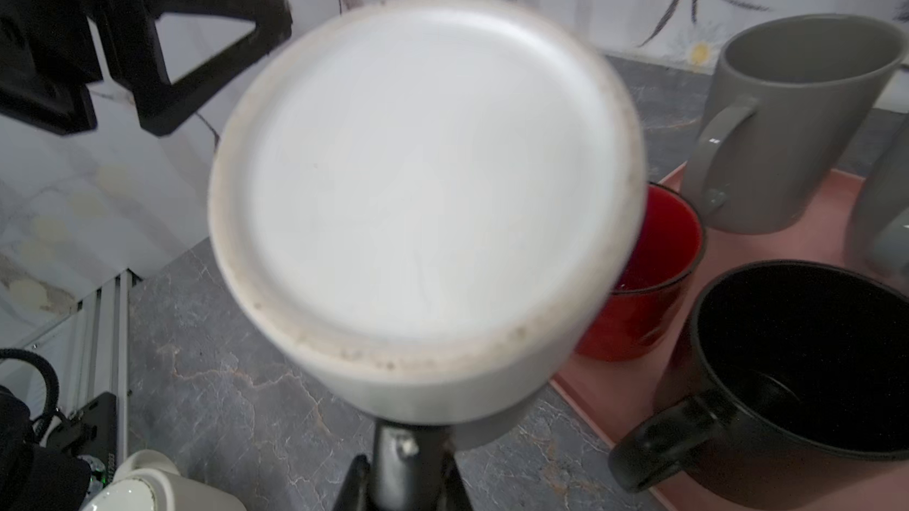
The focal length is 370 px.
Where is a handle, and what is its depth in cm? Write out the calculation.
Pixel: (646, 457)
Edge pixels: (612, 474), (715, 415)
Size in the image = sqrt((715 - 612)**2 + (474 - 415)**2) = 119 px
Real size ~ 5.2 cm
Depth = focal length * real size / size in the image = 370 * 5.2 / 119 = 16.2 cm
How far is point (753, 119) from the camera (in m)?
0.23
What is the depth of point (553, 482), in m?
0.23
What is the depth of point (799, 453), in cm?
13.6
